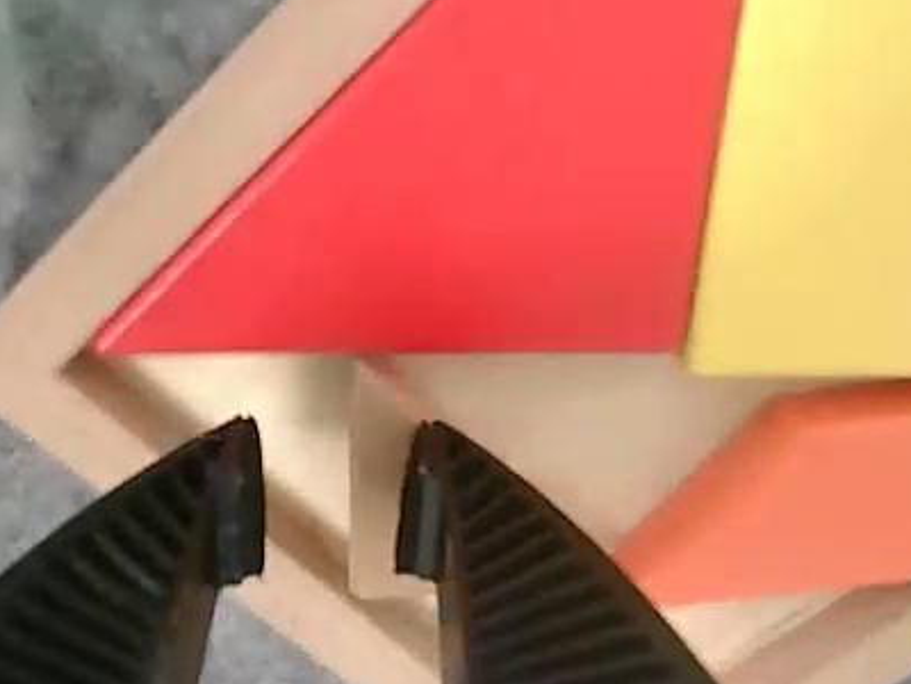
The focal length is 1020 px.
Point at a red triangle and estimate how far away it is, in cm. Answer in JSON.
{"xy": [497, 190], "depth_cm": 11.1}
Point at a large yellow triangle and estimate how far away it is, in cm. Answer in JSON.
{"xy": [877, 245], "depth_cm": 11.4}
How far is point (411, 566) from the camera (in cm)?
11.4
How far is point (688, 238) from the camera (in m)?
0.113
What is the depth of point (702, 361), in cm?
11.9
